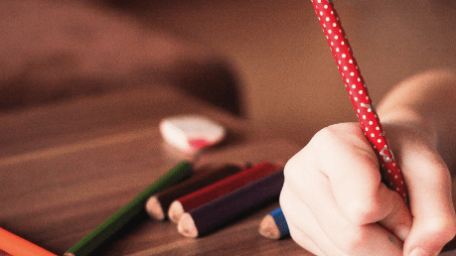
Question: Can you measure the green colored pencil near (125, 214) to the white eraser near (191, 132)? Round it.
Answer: The straight-line distance between the green colored pencil near (125, 214) and the white eraser near (191, 132) is 10 cm.

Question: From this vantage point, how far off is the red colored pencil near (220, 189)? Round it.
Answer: Relative to the camera, the red colored pencil near (220, 189) sits at a depth of 35 cm.

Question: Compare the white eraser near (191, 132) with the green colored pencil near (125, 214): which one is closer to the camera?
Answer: Comparing the white eraser near (191, 132) and the green colored pencil near (125, 214), the smaller distance from the camera belongs to the green colored pencil.

